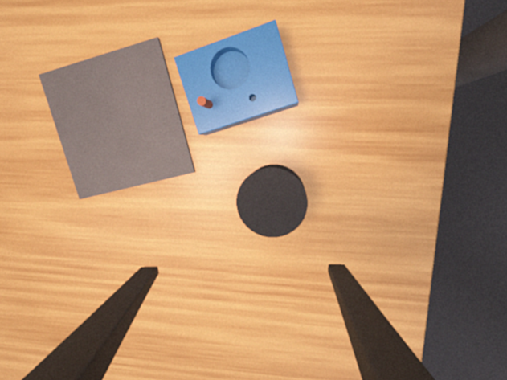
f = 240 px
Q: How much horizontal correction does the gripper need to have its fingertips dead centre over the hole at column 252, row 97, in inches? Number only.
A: 3
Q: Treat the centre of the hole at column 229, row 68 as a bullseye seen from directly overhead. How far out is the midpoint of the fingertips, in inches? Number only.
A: 4
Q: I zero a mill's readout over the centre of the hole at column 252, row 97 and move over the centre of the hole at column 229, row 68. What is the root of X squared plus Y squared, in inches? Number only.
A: 1
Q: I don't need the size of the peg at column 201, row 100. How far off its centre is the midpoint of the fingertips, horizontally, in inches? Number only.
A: 4
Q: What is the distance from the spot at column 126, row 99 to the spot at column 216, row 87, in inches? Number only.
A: 3
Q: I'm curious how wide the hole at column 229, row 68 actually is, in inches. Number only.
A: 1
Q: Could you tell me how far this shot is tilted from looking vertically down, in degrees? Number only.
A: 14
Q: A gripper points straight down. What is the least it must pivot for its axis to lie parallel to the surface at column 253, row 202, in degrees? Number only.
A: 90
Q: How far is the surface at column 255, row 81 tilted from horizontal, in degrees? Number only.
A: 0
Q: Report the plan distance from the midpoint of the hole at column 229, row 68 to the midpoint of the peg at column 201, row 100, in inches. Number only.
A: 1
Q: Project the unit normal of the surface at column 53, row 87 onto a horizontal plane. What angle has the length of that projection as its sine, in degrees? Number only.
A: 0
